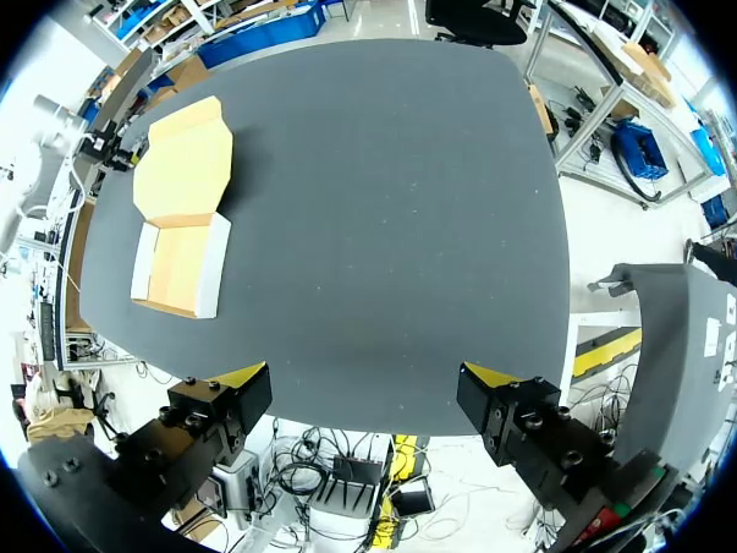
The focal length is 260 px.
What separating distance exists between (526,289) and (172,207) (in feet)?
1.695

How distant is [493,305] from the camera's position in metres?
0.274

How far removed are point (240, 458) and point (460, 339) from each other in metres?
1.174

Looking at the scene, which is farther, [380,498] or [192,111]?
[380,498]

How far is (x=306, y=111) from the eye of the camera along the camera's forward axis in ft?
1.156

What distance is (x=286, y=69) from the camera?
1.265ft

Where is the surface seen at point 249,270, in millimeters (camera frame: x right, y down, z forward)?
(-159, -8, 320)

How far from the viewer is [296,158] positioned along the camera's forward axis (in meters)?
0.338

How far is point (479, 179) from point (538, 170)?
102 mm

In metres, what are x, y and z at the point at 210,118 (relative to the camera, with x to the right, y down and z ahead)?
(-0.228, -0.231, 0.269)

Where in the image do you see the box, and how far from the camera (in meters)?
(185,217), 0.320 meters

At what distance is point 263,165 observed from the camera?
34.5 centimetres

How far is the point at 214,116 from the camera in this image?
268 millimetres

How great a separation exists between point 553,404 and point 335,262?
27.0cm

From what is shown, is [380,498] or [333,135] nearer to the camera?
[333,135]

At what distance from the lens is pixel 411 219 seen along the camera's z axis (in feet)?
0.989

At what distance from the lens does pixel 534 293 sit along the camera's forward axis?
268 millimetres

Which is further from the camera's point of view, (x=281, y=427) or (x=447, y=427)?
(x=281, y=427)
